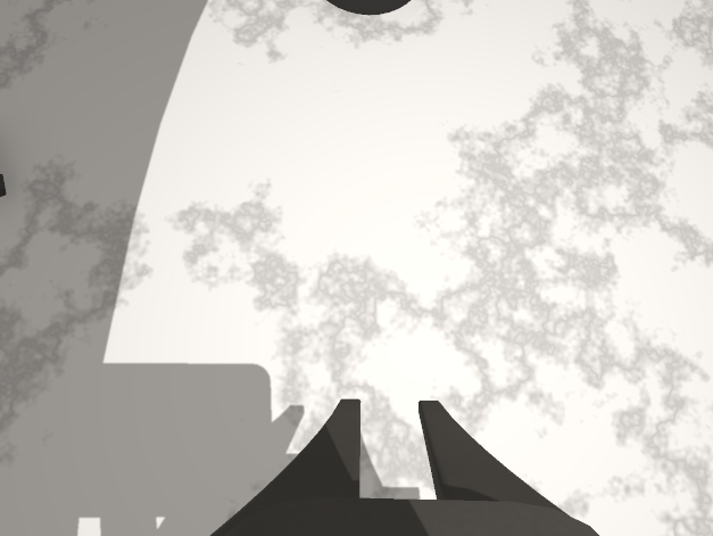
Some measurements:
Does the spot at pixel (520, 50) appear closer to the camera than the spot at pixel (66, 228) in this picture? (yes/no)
no
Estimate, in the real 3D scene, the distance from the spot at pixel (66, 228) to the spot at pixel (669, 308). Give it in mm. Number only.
388
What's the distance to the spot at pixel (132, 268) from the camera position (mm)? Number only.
272
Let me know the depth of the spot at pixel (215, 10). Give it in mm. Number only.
316
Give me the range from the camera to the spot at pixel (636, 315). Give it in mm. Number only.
287
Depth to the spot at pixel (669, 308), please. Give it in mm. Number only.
290
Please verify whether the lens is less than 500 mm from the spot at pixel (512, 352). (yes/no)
yes
